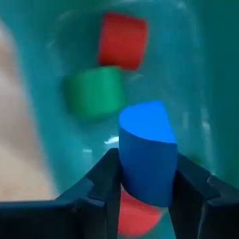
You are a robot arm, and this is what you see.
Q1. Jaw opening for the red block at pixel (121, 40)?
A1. 3.3 centimetres

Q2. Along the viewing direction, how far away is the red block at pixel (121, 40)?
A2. 14.9 centimetres

